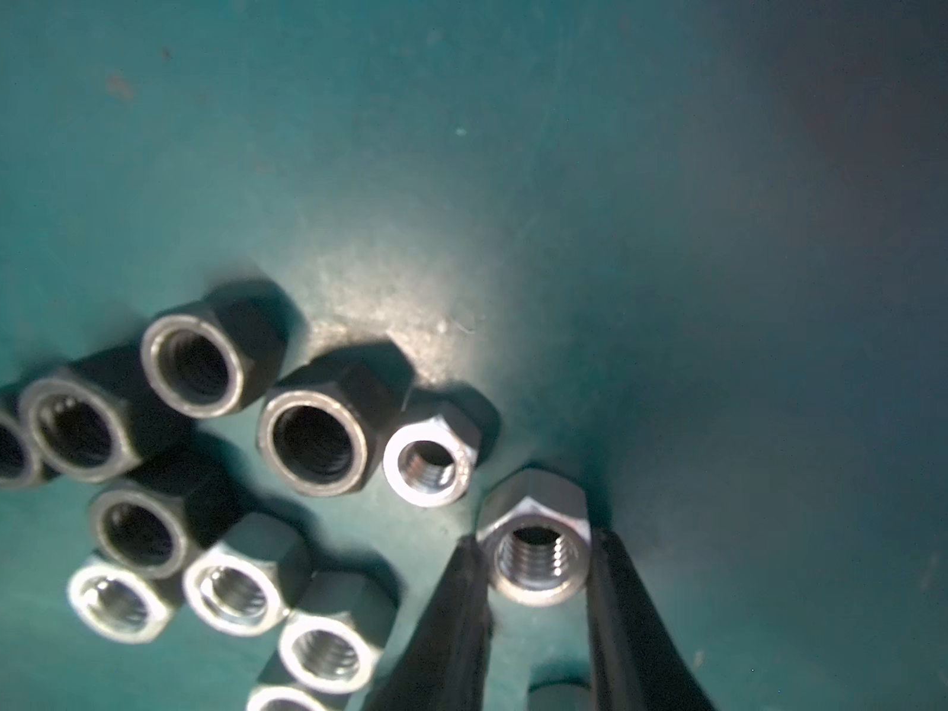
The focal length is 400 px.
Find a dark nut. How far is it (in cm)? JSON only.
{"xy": [199, 383], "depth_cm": 8.4}
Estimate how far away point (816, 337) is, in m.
0.08
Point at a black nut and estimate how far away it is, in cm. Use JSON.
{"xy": [160, 514], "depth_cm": 8.6}
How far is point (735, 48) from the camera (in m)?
0.07
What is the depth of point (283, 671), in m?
0.10
